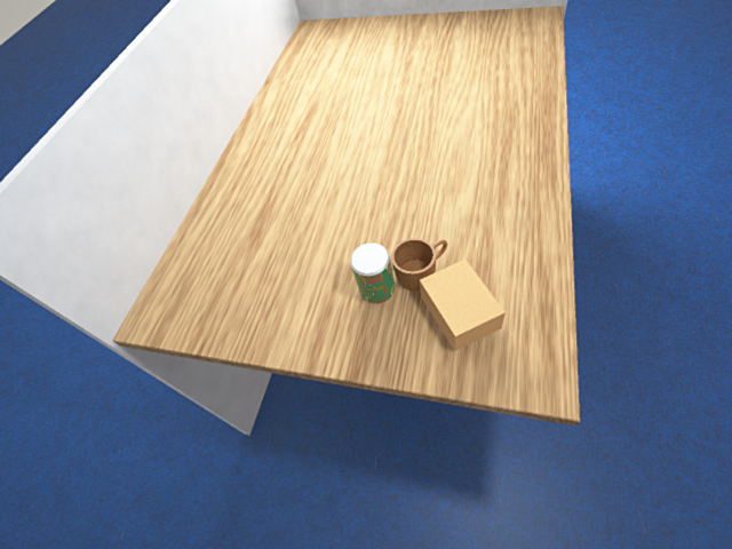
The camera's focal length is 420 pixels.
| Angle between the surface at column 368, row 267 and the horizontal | 2° |
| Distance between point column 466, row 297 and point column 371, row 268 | 178 millimetres |
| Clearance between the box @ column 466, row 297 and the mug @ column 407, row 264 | 9 millimetres |
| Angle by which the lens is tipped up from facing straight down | 35° |
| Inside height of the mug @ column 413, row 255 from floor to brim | 65 millimetres |
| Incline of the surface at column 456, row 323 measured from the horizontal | 1° |
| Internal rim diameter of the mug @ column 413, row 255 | 76 millimetres |
